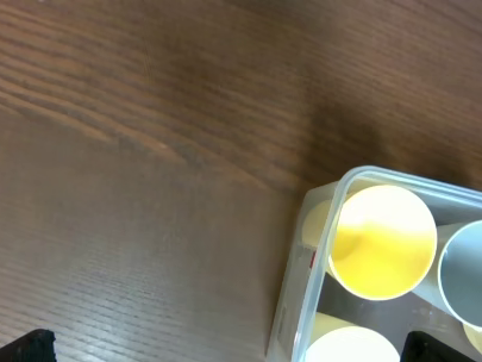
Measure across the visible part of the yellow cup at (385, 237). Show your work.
Real span ≈ 7.9 cm
Edge pixels: (370, 300), (398, 187)
Span in the image = sqrt((398 - 370)^2 + (300 - 187)^2) = 116 px
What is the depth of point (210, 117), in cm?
32.5
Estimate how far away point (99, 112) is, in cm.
31.3
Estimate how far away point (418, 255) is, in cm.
26.7
